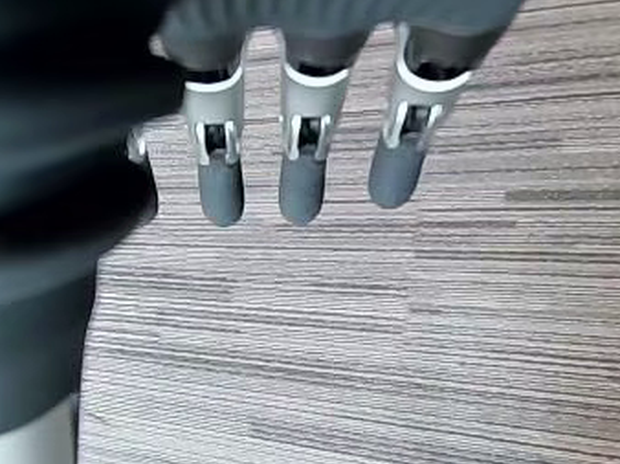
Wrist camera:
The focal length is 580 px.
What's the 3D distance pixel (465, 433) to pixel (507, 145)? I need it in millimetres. 321 millimetres.
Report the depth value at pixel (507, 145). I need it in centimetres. 73.0 centimetres.
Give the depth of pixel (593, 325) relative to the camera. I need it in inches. 25.1 inches.
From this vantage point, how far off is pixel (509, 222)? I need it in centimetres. 69.6 centimetres.
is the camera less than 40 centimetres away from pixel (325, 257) No.
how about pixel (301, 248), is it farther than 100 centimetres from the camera No.
